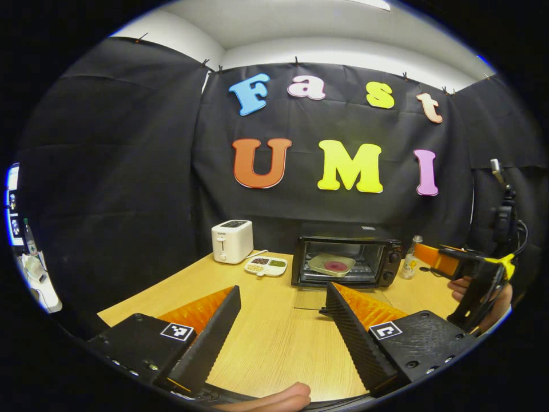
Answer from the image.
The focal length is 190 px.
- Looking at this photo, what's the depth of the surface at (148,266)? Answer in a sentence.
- The range from the camera to the surface at (148,266) is 71.7 cm.
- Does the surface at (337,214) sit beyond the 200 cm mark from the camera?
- No
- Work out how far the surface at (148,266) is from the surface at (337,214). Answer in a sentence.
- A straight line from the surface at (148,266) to the surface at (337,214) would be 100.1 cm long.
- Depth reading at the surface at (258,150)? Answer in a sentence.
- In camera coordinates, the surface at (258,150) has a depth of 92.0 cm.
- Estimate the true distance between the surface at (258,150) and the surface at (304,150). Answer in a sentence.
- The estimated distance from the surface at (304,150) to the surface at (258,150) is 23.8 cm.
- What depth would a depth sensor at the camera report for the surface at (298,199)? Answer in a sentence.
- The camera is separated from the surface at (298,199) by 88.2 cm.
